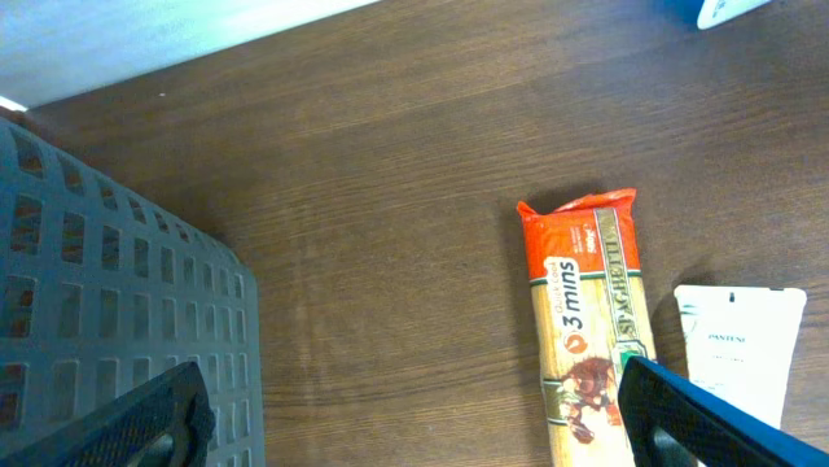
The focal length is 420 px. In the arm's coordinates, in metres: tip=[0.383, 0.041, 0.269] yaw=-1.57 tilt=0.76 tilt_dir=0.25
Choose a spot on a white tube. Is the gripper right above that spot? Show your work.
White tube: pixel (741, 319)
Where the gripper would land: (484, 362)
Error right in the image ~ 0.181 m
Error up in the image ~ 0.031 m
Image right, in the arm's axes = (cos(yaw), sin(yaw)) = (cos(-1.57), sin(-1.57)) = (0.001, -1.000)
Image up, in the arm's axes = (-sin(yaw), cos(yaw)) = (1.000, 0.001)
Move = error right * image right + error up * image up = 0.181 * (0.001, -1.000) + 0.031 * (1.000, 0.001) = (0.031, -0.181) m
Goal = tip + move = (0.383, 0.041) + (0.031, -0.181) = (0.414, -0.140) m
Distance to move = sqrt(0.031**2 + (-0.181)**2) = 0.184 m
Lined up (within 0.02 m)? 0.184 >= 0.02, so no
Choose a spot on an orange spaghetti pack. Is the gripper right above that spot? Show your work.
Orange spaghetti pack: pixel (583, 253)
Where the gripper would land: (484, 362)
Error right in the image ~ 0.080 m
Error up in the image ~ 0.082 m
Image right, in the arm's axes = (cos(yaw), sin(yaw)) = (cos(-1.57), sin(-1.57)) = (0.001, -1.000)
Image up, in the arm's axes = (-sin(yaw), cos(yaw)) = (1.000, 0.001)
Move = error right * image right + error up * image up = 0.080 * (0.001, -1.000) + 0.082 * (1.000, 0.001) = (0.082, -0.080) m
Goal = tip + move = (0.383, 0.041) + (0.082, -0.080) = (0.465, -0.039) m
Distance to move = sqrt(0.082**2 + (-0.080)**2) = 0.115 m
Lined up (within 0.02 m)? 0.115 >= 0.02, so no
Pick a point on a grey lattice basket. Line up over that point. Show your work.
Grey lattice basket: pixel (131, 291)
Where the gripper would land: (484, 362)
Error right in the image ~ -0.183 m
Error up in the image ~ 0.037 m
Image right, in the arm's axes = (cos(yaw), sin(yaw)) = (cos(-1.57), sin(-1.57)) = (0.001, -1.000)
Image up, in the arm's axes = (-sin(yaw), cos(yaw)) = (1.000, 0.001)
Move = error right * image right + error up * image up = -0.183 * (0.001, -1.000) + 0.037 * (1.000, 0.001) = (0.037, 0.183) m
Goal = tip + move = (0.383, 0.041) + (0.037, 0.183) = (0.420, 0.224) m
Distance to move = sqrt(0.037**2 + 0.183**2) = 0.187 m
Lined up already (within 0.02 m)? 0.187 >= 0.02, so no
